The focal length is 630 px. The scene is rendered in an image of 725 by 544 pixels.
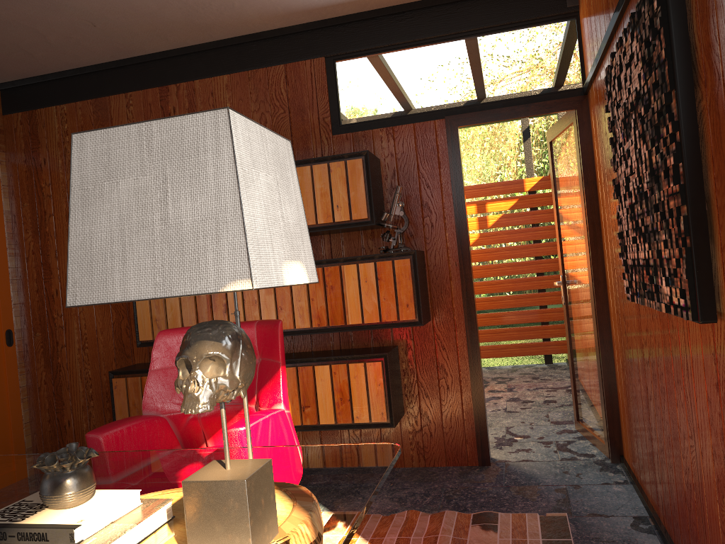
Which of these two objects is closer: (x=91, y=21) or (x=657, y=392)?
(x=657, y=392)

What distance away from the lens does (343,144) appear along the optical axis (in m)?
3.59

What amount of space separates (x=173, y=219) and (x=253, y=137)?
0.19m

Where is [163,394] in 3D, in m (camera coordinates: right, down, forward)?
(-0.79, 0.49, 2.51)

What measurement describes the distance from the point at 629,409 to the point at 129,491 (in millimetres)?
2402

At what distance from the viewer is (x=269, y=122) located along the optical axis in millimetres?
3697

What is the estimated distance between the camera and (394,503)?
3.00m

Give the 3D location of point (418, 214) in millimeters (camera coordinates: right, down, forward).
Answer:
(310, -322, 3501)

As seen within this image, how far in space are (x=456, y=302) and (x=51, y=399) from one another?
8.83 ft

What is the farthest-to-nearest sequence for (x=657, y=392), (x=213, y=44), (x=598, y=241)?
1. (x=213, y=44)
2. (x=598, y=241)
3. (x=657, y=392)

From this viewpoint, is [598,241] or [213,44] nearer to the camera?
[598,241]

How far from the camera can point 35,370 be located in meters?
4.10

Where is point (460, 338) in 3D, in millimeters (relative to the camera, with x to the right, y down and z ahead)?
(540, 365, 3459)

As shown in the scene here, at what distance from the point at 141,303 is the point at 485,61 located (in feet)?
7.68

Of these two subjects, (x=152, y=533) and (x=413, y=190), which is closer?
(x=152, y=533)

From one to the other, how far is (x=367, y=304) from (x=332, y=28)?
1.61 meters

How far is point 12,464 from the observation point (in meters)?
1.89

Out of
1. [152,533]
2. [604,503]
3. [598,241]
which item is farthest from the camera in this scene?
[598,241]

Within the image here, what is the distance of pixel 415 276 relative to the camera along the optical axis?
322cm

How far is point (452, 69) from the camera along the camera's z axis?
3468 mm

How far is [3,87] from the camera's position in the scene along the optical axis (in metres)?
4.09

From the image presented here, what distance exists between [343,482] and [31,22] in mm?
3061

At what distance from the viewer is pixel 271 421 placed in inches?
85.6
